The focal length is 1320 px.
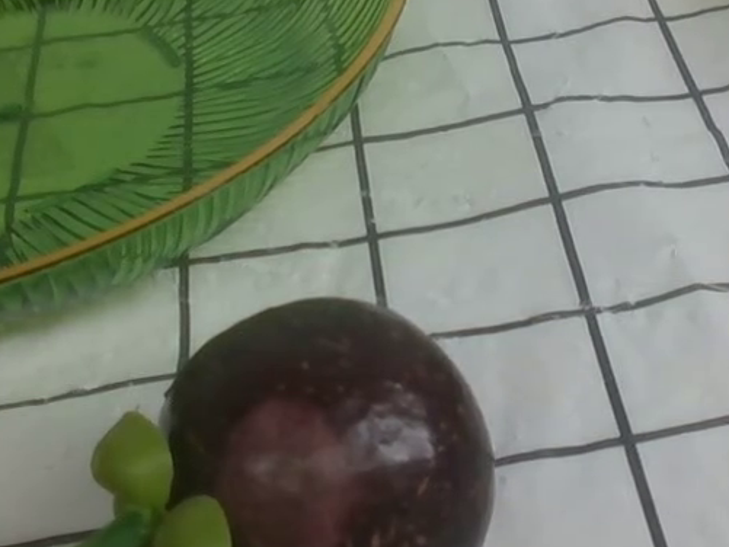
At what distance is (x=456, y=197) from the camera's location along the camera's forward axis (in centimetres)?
34.4

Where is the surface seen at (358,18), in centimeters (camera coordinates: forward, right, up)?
(37.9, -0.2, 7.3)

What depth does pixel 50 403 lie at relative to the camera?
31.3 centimetres

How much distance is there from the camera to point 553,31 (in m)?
0.39

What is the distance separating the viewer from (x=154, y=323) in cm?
32.7

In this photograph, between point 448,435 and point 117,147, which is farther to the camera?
point 117,147

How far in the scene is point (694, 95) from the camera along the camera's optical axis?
36.1 centimetres

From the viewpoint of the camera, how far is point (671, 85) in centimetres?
36.6

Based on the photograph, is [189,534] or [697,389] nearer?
[189,534]

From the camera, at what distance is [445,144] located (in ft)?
1.19

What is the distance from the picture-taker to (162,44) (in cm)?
42.0

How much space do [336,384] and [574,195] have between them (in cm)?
13.2

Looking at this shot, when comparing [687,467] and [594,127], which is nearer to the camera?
[687,467]

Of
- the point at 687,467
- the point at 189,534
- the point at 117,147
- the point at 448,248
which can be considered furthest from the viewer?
the point at 117,147

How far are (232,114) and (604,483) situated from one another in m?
0.17

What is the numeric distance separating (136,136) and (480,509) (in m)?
0.19

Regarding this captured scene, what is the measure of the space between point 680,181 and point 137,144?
0.15 meters

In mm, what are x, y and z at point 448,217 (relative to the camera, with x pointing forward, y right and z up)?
(339, 22, 14)

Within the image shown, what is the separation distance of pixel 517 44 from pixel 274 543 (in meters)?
0.21

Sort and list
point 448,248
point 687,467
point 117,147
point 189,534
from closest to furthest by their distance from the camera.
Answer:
point 189,534 < point 687,467 < point 448,248 < point 117,147

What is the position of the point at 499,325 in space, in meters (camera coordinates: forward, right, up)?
(0.309, 0.032, -0.012)

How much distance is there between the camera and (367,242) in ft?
1.10
